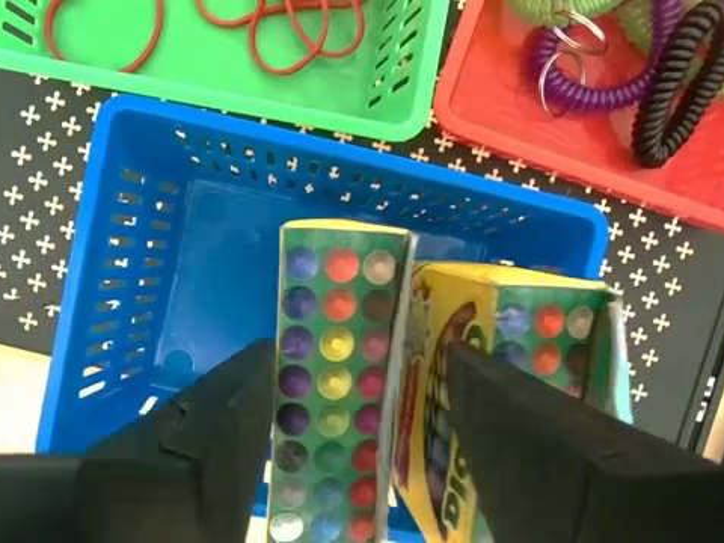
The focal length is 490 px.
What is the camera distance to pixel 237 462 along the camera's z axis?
0.07 meters

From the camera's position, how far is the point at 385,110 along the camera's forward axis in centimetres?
16.5

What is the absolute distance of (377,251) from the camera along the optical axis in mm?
96

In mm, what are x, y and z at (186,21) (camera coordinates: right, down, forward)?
(-67, -95, 181)

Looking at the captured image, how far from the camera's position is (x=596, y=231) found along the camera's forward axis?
5.90 inches

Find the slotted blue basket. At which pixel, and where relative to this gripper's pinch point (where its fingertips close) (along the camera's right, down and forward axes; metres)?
(147, 258), offset (-0.078, -0.024, 0.058)

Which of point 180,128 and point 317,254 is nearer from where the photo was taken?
point 317,254

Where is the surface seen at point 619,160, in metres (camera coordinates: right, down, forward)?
(0.104, -0.045, 0.206)

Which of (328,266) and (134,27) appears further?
(134,27)

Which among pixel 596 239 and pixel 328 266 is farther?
pixel 596 239

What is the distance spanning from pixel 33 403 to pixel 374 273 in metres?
0.33

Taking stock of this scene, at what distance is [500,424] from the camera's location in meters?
0.08

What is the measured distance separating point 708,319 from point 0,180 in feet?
0.98

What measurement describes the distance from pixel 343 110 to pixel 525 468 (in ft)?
0.50

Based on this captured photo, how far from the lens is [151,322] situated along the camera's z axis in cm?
18.2

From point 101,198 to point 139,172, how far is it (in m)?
0.02

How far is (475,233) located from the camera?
7.61 inches

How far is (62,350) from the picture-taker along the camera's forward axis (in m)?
0.13
